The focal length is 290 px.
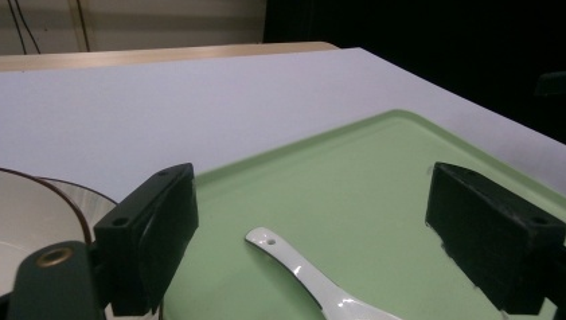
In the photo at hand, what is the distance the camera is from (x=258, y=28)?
173.3cm

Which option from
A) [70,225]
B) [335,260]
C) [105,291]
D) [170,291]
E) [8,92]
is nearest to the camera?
[105,291]

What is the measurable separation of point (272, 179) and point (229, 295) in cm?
10.6

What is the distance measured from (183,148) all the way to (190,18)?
1.42 metres

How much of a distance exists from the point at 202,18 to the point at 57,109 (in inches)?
55.18

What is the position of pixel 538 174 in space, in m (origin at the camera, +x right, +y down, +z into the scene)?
(0.323, 0.018, 0.365)

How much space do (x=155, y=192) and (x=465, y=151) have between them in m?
0.39

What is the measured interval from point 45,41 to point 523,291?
4.970 feet

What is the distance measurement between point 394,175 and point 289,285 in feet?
0.56

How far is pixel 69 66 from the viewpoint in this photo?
37.4 cm

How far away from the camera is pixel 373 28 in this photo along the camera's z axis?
1.27 metres

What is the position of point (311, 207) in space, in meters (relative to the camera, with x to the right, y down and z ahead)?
(0.023, 0.038, 0.234)

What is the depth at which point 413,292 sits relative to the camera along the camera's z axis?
0.634 feet

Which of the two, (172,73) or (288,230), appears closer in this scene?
(288,230)

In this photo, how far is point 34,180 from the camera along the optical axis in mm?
114

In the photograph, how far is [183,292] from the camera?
0.16 metres

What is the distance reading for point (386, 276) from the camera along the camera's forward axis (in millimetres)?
199

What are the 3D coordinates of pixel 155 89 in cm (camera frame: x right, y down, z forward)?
(-14.5, -8.0, 33.2)

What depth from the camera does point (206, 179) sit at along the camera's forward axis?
229mm

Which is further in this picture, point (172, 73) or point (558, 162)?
point (558, 162)

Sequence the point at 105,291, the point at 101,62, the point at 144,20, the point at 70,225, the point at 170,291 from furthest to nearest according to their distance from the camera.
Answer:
the point at 144,20
the point at 101,62
the point at 170,291
the point at 70,225
the point at 105,291

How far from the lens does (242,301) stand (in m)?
0.17

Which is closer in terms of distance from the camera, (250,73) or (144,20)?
(250,73)
